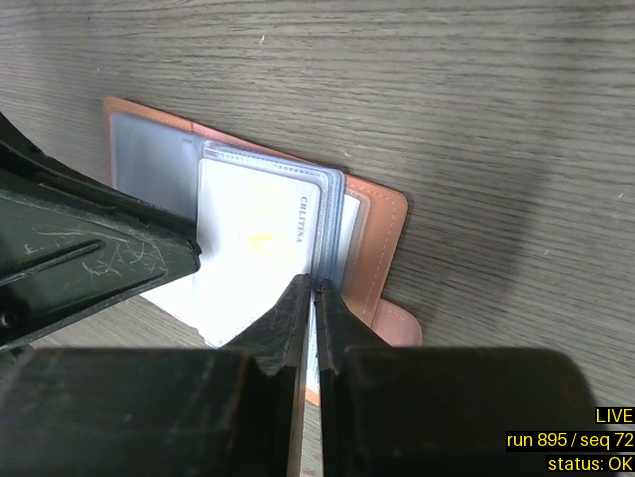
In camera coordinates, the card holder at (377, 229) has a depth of fourteen centimetres.
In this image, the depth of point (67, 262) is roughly fourteen centimetres.
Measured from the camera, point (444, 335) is fourteen centimetres away.
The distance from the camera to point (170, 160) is seventeen centimetres.
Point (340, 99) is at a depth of thirteen centimetres.
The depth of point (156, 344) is twenty-four centimetres.
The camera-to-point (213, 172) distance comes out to sixteen centimetres.
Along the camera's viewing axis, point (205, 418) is three centimetres out.
